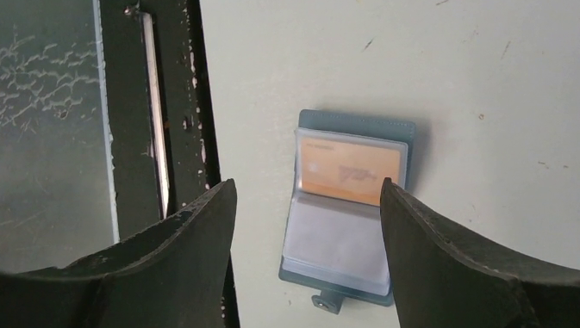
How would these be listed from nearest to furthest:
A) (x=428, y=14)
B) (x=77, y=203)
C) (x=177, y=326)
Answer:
(x=177, y=326) < (x=428, y=14) < (x=77, y=203)

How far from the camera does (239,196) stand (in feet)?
1.225

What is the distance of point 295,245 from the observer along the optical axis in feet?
1.107

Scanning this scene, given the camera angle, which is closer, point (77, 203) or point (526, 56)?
point (526, 56)

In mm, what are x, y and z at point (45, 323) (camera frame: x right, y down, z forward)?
(-31, 20, 49)

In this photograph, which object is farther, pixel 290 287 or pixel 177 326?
pixel 290 287

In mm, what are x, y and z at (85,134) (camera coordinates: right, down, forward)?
(-238, -35, 444)

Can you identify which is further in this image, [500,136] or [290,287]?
[290,287]

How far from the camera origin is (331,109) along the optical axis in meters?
0.341

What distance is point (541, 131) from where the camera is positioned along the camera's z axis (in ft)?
0.909

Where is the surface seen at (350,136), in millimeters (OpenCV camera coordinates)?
(50, -23, 302)

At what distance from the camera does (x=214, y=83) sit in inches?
15.30

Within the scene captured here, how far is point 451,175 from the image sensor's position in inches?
11.86

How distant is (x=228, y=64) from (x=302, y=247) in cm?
19.8

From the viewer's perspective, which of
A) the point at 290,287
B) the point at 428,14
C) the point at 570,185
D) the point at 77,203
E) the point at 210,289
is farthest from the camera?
the point at 77,203

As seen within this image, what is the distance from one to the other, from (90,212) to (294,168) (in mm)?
251

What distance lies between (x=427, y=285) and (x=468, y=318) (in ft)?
0.077

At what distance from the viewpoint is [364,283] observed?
0.314m

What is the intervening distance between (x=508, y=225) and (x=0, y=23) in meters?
0.651

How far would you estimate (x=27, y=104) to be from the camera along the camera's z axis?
0.484 meters

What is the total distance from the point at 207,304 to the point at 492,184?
0.260m

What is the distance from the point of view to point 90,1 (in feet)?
1.484

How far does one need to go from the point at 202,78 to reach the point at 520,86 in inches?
11.90
